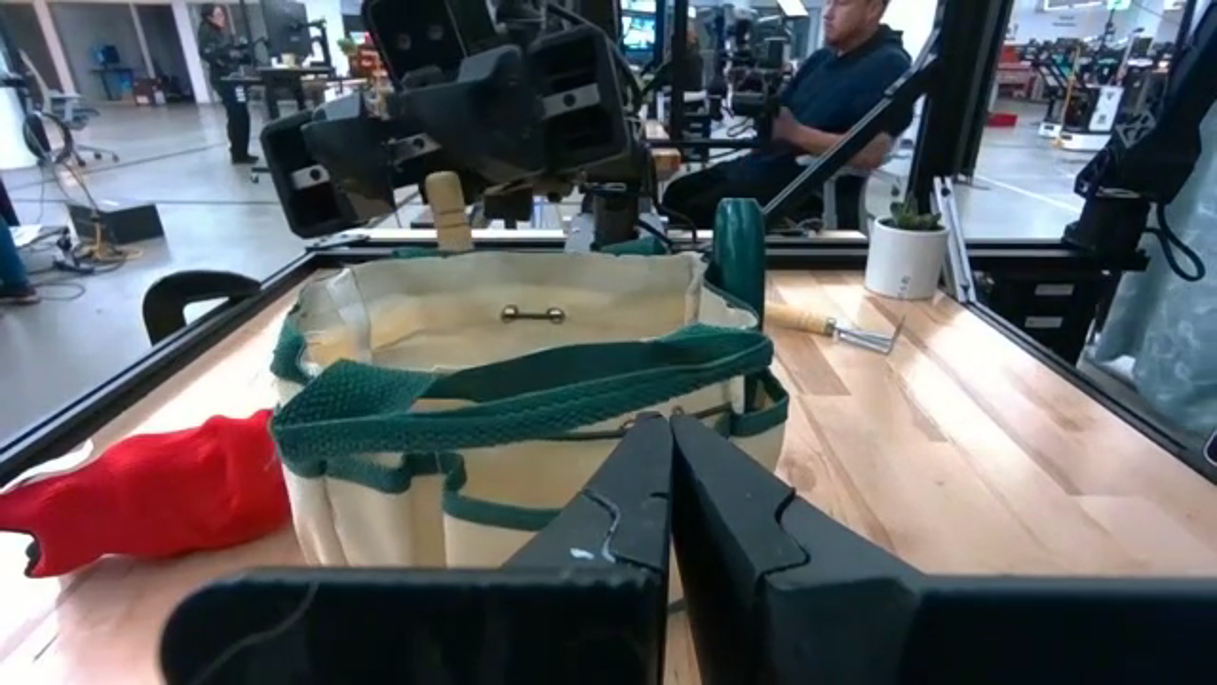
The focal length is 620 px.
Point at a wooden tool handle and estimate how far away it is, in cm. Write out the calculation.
Position in the image: (447, 206)
Edge pixels: (440, 171), (457, 251)
Apparent size = sqrt((457 - 440)^2 + (251 - 171)^2) = 82 px
True size ≈ 4.0 cm
Depth = focal length * true size / apparent size = 620 * 4.0 / 82 = 30.2 cm
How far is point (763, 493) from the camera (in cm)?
7.5
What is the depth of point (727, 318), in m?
0.265
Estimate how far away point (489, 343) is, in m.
0.321
